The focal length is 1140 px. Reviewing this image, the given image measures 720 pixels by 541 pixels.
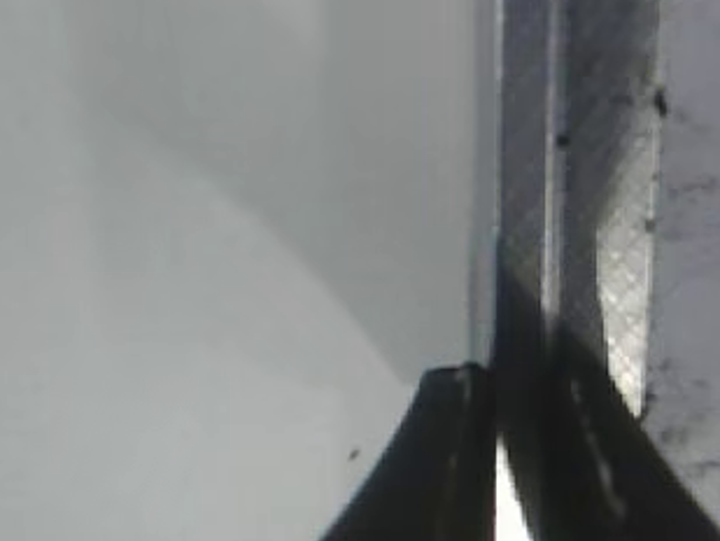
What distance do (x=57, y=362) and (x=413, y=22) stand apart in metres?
0.054

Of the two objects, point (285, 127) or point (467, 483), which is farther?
point (285, 127)

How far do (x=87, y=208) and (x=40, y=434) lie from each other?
1.09 inches

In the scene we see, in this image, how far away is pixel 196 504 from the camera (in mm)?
137

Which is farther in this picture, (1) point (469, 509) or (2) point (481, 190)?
(2) point (481, 190)

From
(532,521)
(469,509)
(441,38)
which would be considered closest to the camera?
(469,509)

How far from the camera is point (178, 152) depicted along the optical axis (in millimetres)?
119

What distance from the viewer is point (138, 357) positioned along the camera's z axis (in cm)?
12.9

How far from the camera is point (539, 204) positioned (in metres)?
0.117

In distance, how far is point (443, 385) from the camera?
112 millimetres

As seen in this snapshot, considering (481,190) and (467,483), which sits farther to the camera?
(481,190)

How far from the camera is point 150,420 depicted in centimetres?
13.3

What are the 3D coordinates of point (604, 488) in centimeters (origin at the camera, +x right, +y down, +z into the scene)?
(1.9, 1.7, 9.2)

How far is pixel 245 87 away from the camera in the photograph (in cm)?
11.6

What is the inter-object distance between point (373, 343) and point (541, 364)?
19 mm

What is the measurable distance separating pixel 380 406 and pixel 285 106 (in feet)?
0.120

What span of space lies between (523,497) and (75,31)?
70 millimetres

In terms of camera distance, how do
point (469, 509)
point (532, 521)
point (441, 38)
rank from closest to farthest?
point (469, 509) → point (441, 38) → point (532, 521)

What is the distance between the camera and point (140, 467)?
0.444 ft

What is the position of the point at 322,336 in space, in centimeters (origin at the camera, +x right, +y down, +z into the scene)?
(-0.4, 0.7, 12.8)

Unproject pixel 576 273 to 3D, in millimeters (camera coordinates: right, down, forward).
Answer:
(23, 0, 120)

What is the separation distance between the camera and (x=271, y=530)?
0.455 ft

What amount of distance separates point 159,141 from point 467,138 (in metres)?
0.031
